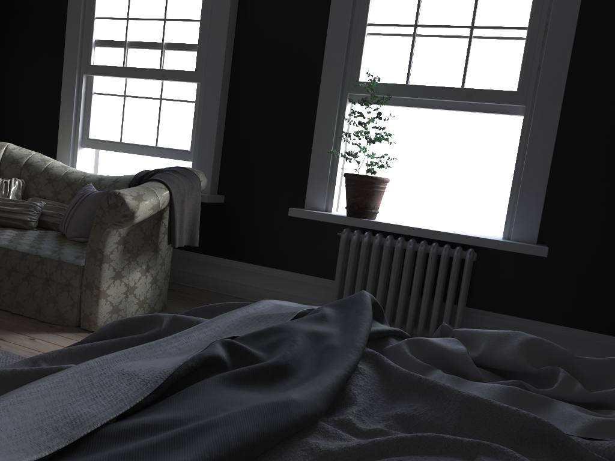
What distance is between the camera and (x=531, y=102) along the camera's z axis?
387 cm

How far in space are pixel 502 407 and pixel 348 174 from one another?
317 centimetres

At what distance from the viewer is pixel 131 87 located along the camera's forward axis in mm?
5209

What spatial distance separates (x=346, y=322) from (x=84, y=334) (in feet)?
7.88

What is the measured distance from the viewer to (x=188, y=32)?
16.0 feet

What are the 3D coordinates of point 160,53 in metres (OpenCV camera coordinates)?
(-1.38, -1.76, 5.00)

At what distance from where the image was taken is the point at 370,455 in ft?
3.27

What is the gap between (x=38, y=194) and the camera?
15.7 ft

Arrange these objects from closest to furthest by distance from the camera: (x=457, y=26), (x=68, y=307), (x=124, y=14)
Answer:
(x=68, y=307)
(x=457, y=26)
(x=124, y=14)

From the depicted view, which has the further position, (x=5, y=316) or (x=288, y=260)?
(x=288, y=260)

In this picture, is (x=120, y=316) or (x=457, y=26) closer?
(x=120, y=316)

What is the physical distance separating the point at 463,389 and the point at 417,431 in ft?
0.87

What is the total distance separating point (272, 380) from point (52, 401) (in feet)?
1.54

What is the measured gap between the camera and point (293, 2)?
15.0ft

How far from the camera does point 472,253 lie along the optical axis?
3.87 m

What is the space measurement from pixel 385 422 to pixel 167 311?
3.24 m

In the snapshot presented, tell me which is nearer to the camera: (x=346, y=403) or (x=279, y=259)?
(x=346, y=403)

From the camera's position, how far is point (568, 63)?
148 inches

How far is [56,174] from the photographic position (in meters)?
4.83

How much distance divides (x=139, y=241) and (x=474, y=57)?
2.81 m

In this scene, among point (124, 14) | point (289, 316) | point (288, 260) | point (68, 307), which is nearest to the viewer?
point (289, 316)

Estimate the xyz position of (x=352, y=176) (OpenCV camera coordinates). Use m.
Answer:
(0.35, -0.51, 4.15)

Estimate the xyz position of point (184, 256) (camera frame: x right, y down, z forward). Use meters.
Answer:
(-1.19, 0.14, 5.13)
